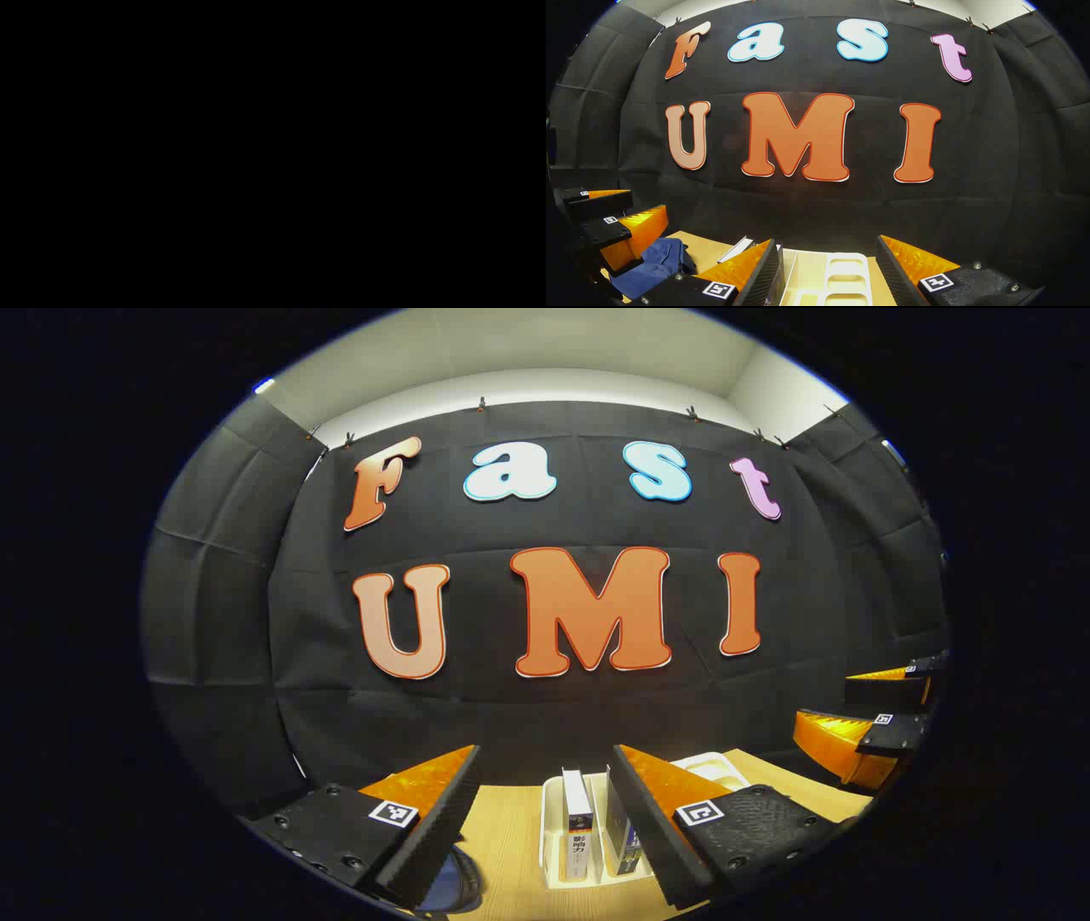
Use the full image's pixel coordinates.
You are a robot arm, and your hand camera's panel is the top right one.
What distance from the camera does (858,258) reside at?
0.397 meters

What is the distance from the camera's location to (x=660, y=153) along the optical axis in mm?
649

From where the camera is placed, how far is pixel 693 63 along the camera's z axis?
588 millimetres

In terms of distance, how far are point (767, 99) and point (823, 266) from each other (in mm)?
575

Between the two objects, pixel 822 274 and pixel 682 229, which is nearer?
pixel 822 274

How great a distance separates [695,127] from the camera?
1.990ft

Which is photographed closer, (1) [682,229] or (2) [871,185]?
(2) [871,185]

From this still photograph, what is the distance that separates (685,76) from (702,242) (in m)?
0.827

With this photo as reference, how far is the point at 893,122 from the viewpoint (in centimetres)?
54.4

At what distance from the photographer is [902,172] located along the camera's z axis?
56.2 centimetres

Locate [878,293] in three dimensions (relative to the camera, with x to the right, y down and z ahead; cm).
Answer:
(18.4, 47.8, 40.2)

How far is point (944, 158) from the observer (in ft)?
1.793

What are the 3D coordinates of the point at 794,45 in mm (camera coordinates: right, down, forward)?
(-80, -416, 549)

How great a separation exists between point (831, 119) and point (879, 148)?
0.174m

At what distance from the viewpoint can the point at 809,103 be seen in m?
0.553

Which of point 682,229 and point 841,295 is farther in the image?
point 682,229

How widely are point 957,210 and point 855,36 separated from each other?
82.1cm
